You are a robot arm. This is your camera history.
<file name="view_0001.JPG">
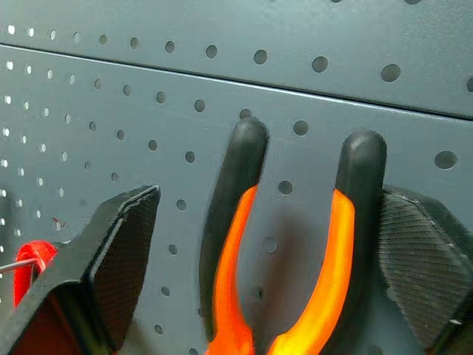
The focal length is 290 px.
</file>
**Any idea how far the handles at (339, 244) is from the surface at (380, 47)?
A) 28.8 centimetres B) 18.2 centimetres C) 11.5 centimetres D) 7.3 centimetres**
D

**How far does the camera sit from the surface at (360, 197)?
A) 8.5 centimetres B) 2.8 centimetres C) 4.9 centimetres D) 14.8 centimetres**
A

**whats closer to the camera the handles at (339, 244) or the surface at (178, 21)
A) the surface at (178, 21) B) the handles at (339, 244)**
B

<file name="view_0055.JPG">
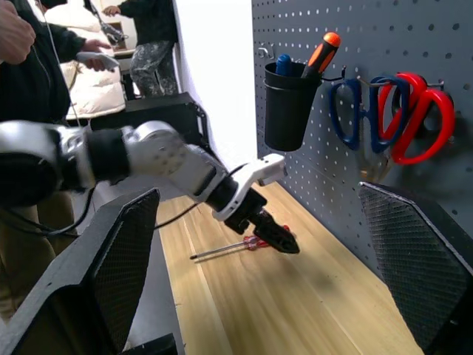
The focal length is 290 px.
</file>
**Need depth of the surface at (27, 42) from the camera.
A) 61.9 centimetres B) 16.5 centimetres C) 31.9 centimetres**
A

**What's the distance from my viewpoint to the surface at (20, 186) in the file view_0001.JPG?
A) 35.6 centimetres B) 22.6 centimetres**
B

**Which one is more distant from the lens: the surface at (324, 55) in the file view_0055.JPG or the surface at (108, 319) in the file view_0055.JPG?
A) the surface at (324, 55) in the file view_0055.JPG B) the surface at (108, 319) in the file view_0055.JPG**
A

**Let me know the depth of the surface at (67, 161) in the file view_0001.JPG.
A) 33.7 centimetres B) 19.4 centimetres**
B

